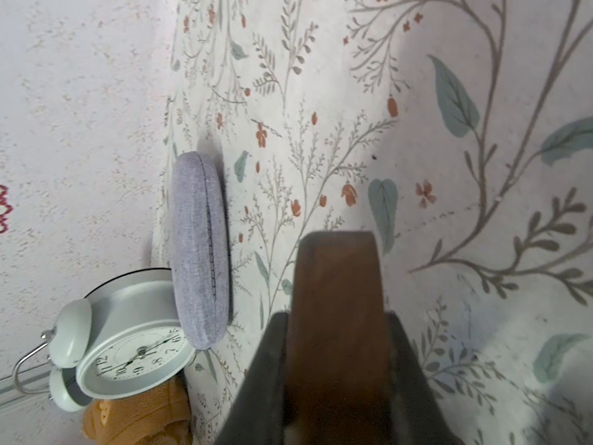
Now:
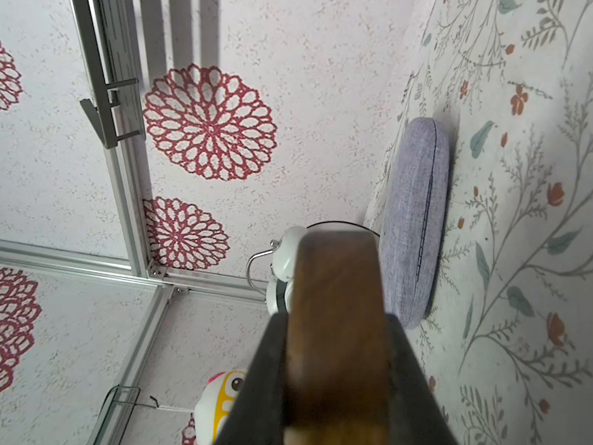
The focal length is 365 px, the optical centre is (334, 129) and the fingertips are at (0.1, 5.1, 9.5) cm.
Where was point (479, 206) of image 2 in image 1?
[251, 222]
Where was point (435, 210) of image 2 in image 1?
[218, 234]
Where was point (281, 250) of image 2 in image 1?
[58, 337]
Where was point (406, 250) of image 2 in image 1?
[199, 279]
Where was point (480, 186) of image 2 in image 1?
[248, 205]
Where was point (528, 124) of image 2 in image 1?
[270, 155]
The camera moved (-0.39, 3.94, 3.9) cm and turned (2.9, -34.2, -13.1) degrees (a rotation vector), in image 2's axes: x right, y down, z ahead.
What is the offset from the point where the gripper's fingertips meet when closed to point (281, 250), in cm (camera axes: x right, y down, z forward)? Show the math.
Match in image 1: (58, 337)
Lens distortion: small, but non-square pixels can throw off triangulation
Depth by eye ≈ 34.0 cm
Right of the camera ≈ -5.0 cm
Down from the camera ≈ 10.6 cm
Offset = (right, down, depth) − fingertips = (-5.0, 10.6, 34.0) − (0.1, 5.1, 9.5) = (-5.1, 5.5, 24.5) cm
Would the fingertips close on that exact spot? no
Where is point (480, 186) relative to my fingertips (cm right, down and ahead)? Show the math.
Match in image 1: (248, 205)
Lens distortion: small
Corrected for the turn = (248, 205) rotated by (-2.9, 34.2, 13.1) degrees = (453, 231)
Disparity in y = 231 − 186 = 45 px
Pixels from centre = 231 − 129 = 102 px
Depth = (focal length × move down − pixels from centre × move ahead) ÷ disparity = (365 × 3.94 − 102 × 3.9) ÷ 45 = (1438.1 − 397.8) ÷ 45 = 1040.3 ÷ 45 = 23.1 cm
Right of the camera ≈ 9.3 cm
Down from the camera ≈ 3.4 cm
Offset = (right, down, depth) − fingertips = (9.3, 3.4, 23.1) − (0.1, 5.1, 9.5) = (9.2, -1.7, 13.6) cm
Would the fingertips close on that exact spot? no
